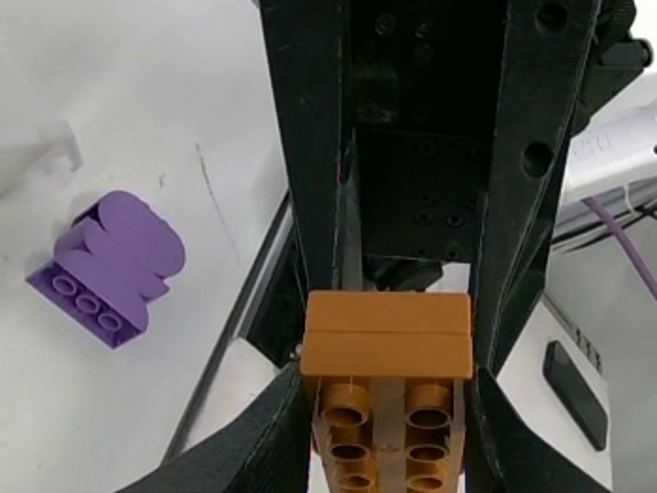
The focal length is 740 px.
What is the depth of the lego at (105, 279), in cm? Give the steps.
Physical size ≈ 7.8 cm
Edges: (75, 318), (155, 216)
Apparent size = √((155 − 75)² + (318 − 216)²) = 130 px
Depth = focal length × physical size ÷ apparent size = 740 × 7.8 ÷ 130 = 44.4 cm
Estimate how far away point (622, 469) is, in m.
1.35
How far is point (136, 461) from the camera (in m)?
0.42
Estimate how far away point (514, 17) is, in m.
0.17
